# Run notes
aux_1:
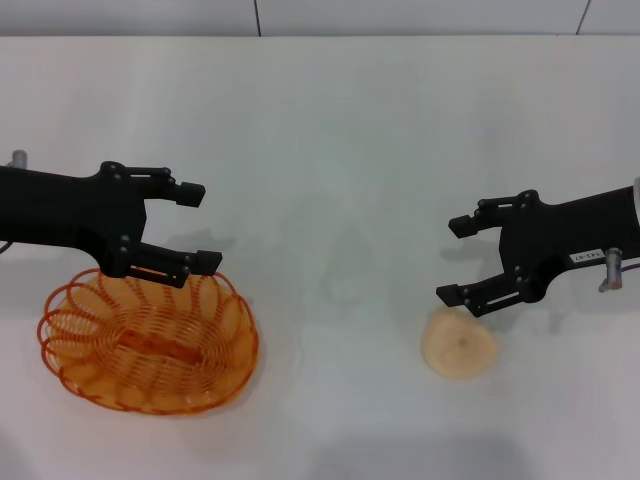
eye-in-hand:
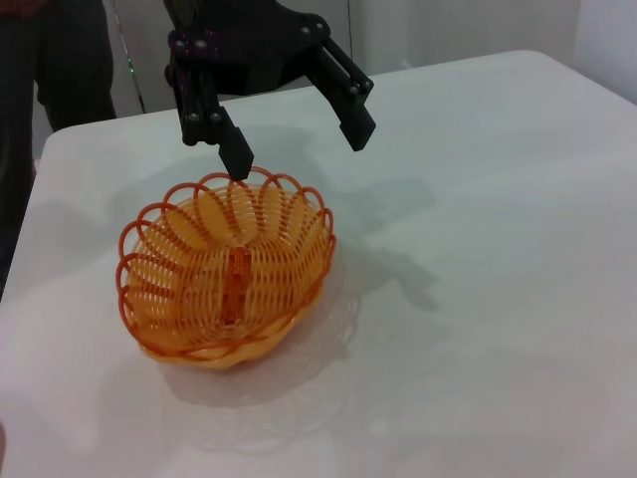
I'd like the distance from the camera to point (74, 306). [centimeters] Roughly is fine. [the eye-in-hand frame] approximately 43 cm
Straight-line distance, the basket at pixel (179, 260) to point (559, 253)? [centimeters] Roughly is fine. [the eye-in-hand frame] approximately 28 cm
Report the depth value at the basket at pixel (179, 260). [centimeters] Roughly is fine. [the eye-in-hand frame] approximately 43 cm
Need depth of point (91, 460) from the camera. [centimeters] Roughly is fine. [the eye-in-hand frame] approximately 33 cm
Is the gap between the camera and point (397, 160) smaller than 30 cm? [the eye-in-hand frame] no
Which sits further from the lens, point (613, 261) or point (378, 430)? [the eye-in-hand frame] point (613, 261)
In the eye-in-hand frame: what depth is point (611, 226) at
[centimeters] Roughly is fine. approximately 48 cm
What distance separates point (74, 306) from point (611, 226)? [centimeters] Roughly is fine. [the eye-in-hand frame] approximately 41 cm
